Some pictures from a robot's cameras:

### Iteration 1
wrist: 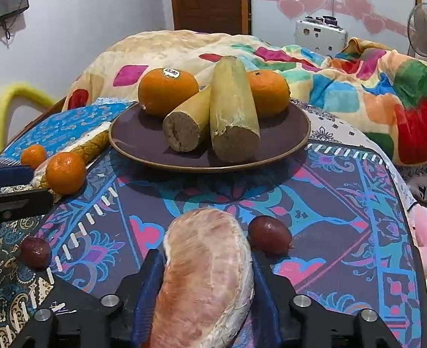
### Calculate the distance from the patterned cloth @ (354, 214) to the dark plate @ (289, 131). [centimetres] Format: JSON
{"result_cm": 9.8}

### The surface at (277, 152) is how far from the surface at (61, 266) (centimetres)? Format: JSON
{"result_cm": 17.0}

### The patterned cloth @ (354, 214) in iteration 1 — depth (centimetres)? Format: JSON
{"result_cm": 14.2}


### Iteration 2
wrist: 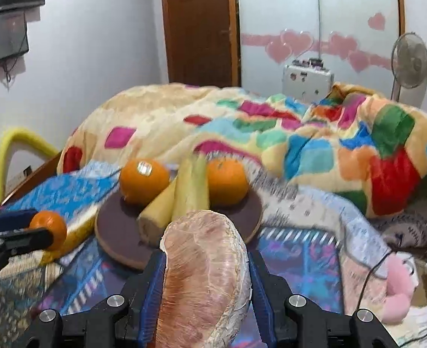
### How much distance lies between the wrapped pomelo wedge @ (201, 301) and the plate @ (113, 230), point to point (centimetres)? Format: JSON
{"result_cm": 18.5}

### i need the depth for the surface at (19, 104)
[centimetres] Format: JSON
{"result_cm": 96.5}

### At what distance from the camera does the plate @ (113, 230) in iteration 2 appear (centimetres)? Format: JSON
{"result_cm": 24.0}

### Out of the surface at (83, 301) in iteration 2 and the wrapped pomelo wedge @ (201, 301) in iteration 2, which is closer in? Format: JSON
{"result": "wrapped pomelo wedge @ (201, 301) in iteration 2"}

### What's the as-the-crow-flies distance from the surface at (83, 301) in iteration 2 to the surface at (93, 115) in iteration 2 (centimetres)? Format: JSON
{"result_cm": 72.9}

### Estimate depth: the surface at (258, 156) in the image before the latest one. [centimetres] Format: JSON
{"result_cm": 17.0}

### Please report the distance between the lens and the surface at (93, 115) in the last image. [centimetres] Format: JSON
{"result_cm": 73.9}

